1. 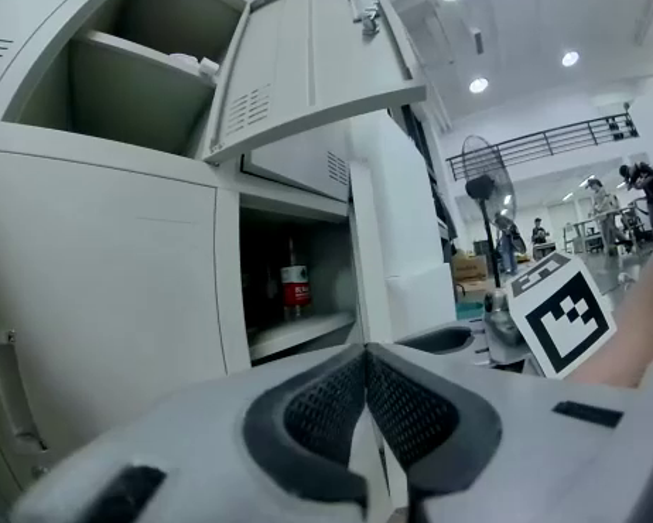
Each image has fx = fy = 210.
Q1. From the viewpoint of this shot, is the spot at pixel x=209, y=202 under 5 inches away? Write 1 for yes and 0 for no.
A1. 0

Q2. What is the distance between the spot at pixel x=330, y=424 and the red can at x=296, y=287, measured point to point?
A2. 16.4 inches

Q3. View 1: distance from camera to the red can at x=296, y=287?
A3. 19.3 inches

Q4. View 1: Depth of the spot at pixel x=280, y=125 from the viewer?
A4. 7.2 inches

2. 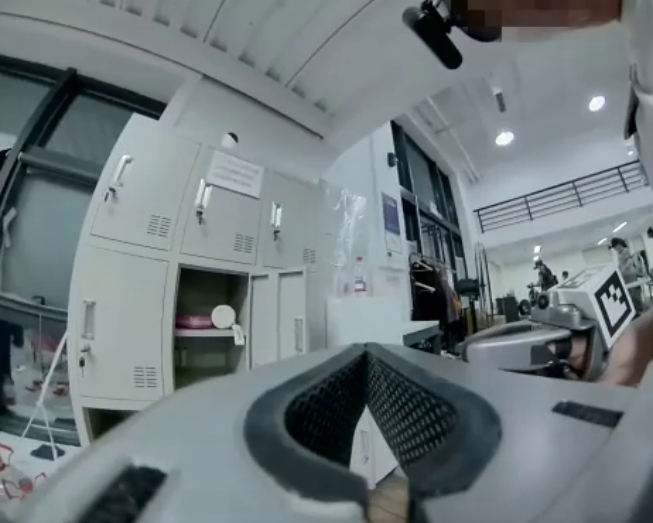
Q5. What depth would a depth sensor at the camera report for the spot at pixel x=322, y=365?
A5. 3.6 inches

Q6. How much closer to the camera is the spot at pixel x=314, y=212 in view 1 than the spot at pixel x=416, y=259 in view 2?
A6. 74.8 inches

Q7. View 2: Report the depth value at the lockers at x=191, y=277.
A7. 38.1 inches

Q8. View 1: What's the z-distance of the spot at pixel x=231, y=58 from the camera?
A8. 9.7 inches

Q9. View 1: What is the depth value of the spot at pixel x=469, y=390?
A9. 2.1 inches

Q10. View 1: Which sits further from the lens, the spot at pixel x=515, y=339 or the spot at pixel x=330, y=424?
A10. the spot at pixel x=515, y=339

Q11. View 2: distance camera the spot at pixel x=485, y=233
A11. 190.6 inches

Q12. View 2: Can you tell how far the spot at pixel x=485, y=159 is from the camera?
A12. 177.3 inches

